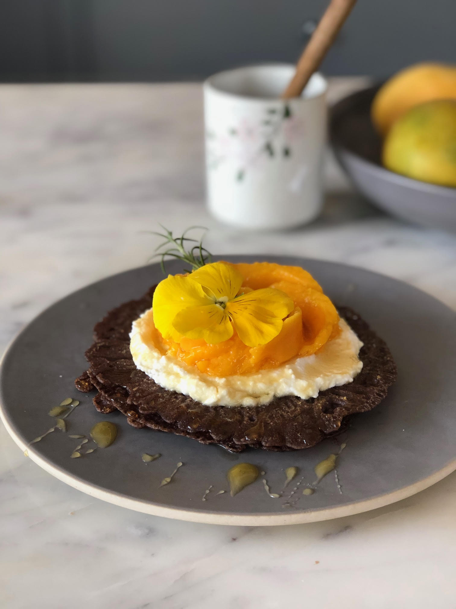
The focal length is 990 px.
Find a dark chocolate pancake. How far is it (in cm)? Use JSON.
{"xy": [229, 420], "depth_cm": 39.6}
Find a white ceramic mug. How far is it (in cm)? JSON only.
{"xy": [264, 146], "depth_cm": 57.3}
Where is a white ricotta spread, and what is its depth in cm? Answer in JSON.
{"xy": [259, 382], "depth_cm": 40.7}
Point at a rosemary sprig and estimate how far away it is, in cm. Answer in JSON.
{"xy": [180, 250], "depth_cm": 47.6}
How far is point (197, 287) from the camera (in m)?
0.42
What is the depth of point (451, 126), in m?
0.56
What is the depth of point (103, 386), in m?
0.42
